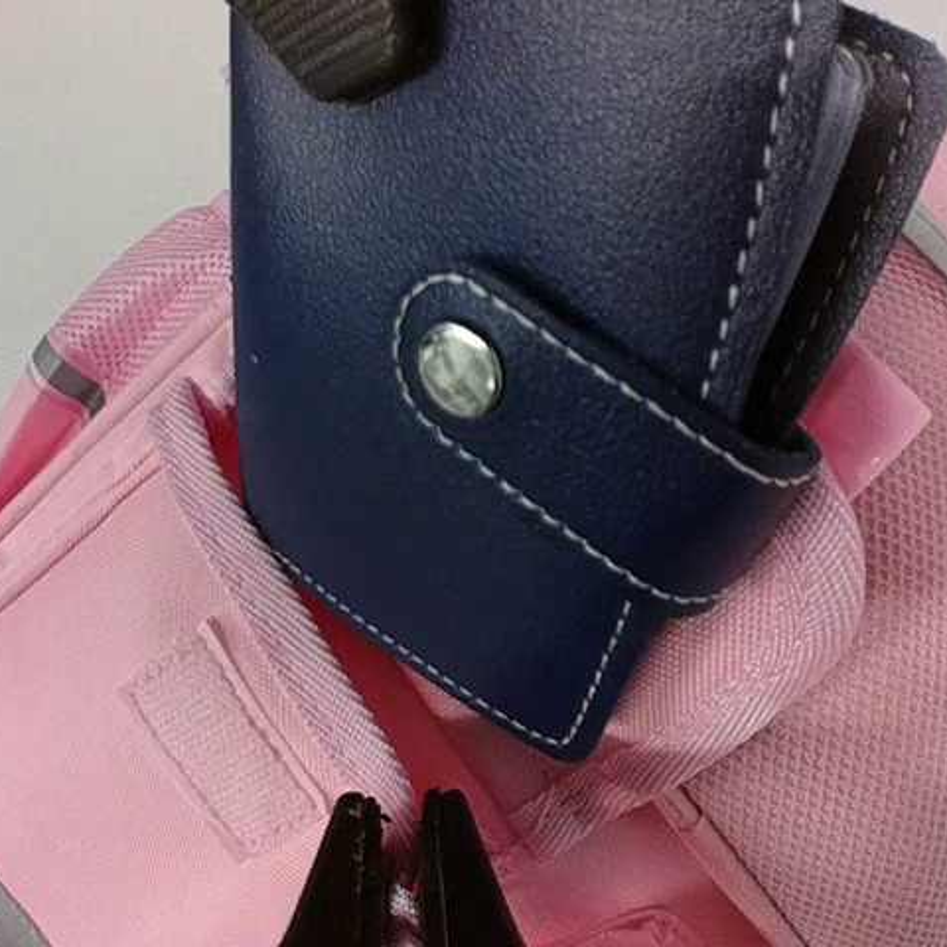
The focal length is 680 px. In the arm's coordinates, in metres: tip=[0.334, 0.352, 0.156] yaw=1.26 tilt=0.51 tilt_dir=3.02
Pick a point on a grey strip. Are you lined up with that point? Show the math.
Grey strip: at (934, 241)
Where the gripper would land: (435, 784)
Error right in the picture ≈ 0.092 m
Error up in the picture ≈ 0.093 m
Picture right, in the arm's axes = (cos(yaw), sin(yaw)) = (cos(1.26), sin(1.26)) = (0.306, 0.952)
Picture up, in the arm's axes = (-sin(yaw), cos(yaw)) = (-0.952, 0.306)
Move = error right × picture right + error up × picture up = 0.092 × (0.306, 0.952) + 0.093 × (-0.952, 0.306) = (-0.060, 0.116) m
Goal = tip + move = (0.334, 0.352) + (-0.060, 0.116) = (0.274, 0.468) m
Length of the move = √((-0.060)² + 0.116²) = 0.131 m
Lined up (within 0.02 m)? 0.131 ≥ 0.02, so no
